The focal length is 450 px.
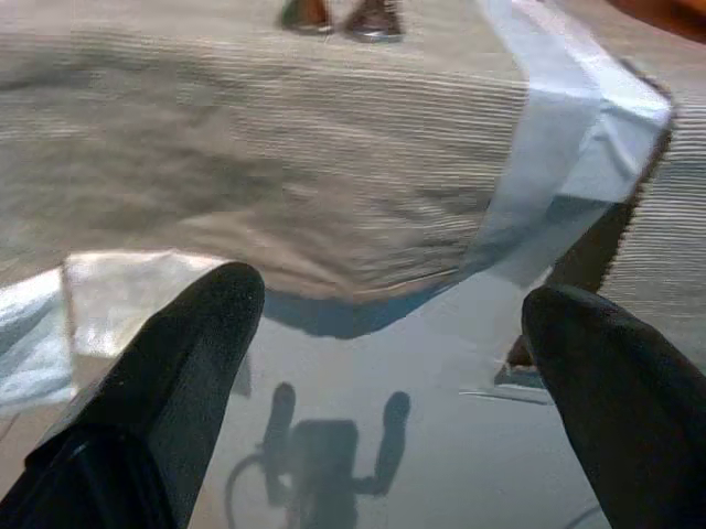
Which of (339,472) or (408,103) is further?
(339,472)

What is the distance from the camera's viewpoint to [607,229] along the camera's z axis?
16.4 cm

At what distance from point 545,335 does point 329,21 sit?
120 mm

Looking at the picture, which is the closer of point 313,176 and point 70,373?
point 313,176

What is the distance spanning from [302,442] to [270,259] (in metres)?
0.240

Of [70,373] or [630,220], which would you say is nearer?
[630,220]

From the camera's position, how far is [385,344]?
25.6 centimetres

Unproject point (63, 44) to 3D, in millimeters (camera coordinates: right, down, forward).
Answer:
(-84, -63, 125)

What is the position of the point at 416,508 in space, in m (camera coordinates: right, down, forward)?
(0.061, 0.252, 0.458)

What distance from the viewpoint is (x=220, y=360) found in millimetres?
81

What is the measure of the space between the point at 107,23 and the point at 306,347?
0.617 ft

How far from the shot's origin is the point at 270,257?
178 millimetres

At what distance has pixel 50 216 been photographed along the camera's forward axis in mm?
163

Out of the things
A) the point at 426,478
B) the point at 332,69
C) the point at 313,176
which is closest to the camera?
the point at 332,69

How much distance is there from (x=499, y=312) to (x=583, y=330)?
0.150 metres

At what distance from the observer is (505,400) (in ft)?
0.945

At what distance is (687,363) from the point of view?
0.068m

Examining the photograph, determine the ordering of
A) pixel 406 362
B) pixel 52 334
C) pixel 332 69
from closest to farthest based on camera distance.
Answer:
pixel 332 69
pixel 52 334
pixel 406 362

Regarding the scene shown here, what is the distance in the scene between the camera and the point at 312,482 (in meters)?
0.430

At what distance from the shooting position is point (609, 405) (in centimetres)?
7.4

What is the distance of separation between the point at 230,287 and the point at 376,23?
4.37 inches

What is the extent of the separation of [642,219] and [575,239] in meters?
0.025

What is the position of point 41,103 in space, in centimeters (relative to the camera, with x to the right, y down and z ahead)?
(-9.7, -5.0, 13.5)
